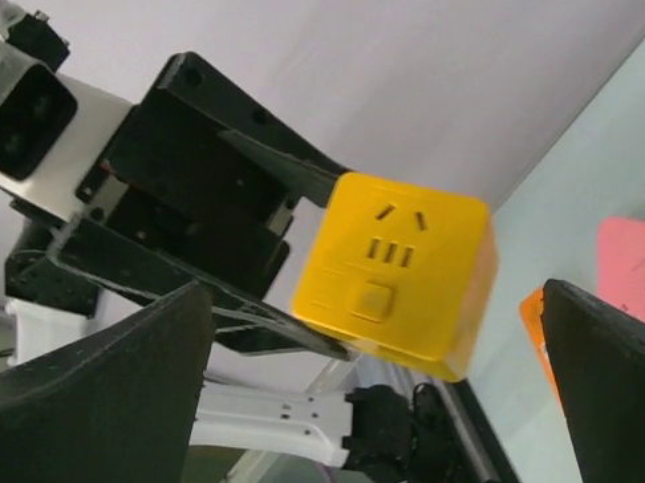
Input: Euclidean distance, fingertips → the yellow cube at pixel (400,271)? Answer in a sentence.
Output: Measured from the fingertips, the yellow cube at pixel (400,271) is 48mm away.
